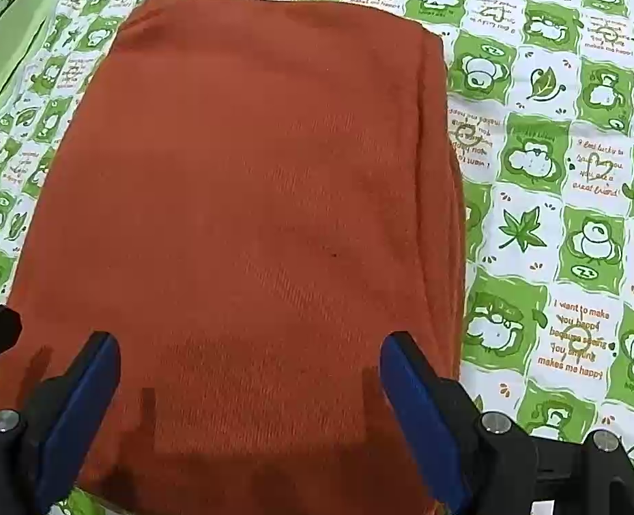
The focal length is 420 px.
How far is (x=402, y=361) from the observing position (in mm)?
106

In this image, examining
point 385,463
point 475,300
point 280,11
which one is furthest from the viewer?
point 280,11

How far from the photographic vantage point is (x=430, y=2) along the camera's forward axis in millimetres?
238

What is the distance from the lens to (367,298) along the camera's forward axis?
6.59 inches

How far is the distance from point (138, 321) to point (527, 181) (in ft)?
0.691

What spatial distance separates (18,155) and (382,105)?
30.5 centimetres

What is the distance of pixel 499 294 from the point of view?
0.194 m

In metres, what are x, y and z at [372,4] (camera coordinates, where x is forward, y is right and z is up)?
(0.246, 0.044, 0.168)

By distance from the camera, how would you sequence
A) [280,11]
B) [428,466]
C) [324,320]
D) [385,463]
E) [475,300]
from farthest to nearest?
[280,11], [475,300], [324,320], [385,463], [428,466]

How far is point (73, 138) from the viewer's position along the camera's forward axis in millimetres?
223

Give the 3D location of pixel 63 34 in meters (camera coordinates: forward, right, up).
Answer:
(0.325, -0.250, 0.226)

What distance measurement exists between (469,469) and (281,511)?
0.101 meters

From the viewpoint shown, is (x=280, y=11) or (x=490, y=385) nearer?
(x=490, y=385)

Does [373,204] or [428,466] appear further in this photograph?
[373,204]

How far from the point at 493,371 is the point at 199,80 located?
0.222m

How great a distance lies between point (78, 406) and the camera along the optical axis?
7.9cm

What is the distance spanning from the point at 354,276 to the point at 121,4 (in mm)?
347

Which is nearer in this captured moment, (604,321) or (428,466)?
(428,466)

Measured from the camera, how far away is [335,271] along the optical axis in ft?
0.564

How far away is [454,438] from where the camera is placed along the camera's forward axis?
77 millimetres

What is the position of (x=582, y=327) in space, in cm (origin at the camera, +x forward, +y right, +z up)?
(17.2, 12.9, -3.5)

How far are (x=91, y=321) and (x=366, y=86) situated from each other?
0.580ft

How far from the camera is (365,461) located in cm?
14.4
